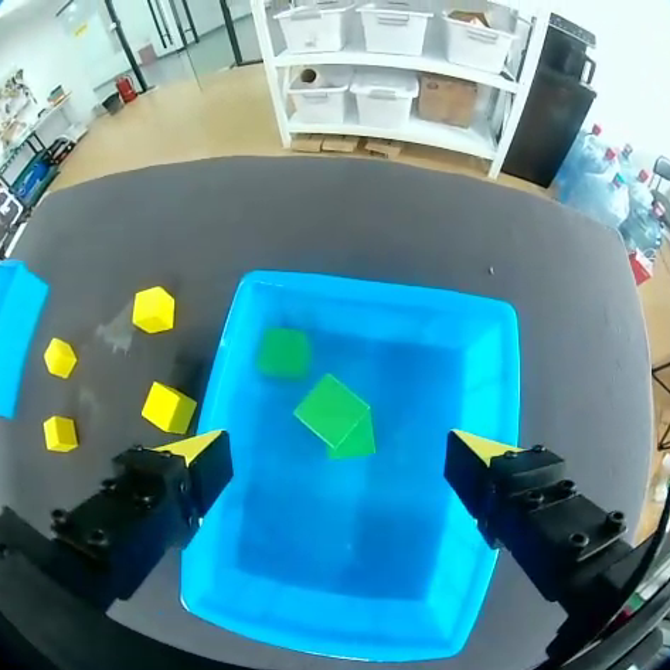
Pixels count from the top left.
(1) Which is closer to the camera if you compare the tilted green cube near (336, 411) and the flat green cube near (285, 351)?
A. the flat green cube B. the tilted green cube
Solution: B
